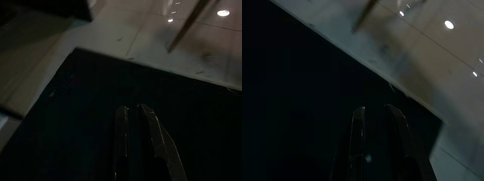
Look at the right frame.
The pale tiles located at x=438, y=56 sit 0.955 m from the camera.
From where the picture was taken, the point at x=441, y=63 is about 0.942 m away.
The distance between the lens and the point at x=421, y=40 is 0.981 m.
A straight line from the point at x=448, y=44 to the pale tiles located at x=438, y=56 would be 0.133 m long.
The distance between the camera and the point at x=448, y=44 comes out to 1.001 m.
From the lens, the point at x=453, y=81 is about 0.908 m away.
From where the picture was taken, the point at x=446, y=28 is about 1.051 m away.
